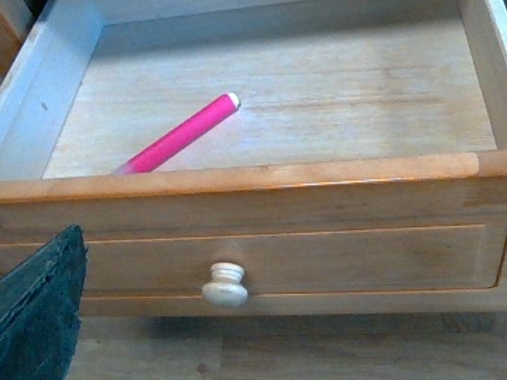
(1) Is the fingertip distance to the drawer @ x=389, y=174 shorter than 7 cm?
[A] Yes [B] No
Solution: B
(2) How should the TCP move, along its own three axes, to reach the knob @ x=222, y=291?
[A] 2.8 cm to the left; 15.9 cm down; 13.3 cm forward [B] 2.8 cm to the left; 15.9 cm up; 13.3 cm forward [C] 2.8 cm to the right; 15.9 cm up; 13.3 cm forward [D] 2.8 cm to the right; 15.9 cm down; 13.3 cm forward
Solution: A
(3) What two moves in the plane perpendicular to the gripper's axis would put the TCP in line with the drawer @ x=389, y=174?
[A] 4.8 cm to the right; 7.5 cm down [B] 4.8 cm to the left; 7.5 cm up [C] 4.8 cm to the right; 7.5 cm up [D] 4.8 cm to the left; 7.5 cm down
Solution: A
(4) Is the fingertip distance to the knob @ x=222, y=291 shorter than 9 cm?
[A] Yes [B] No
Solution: B
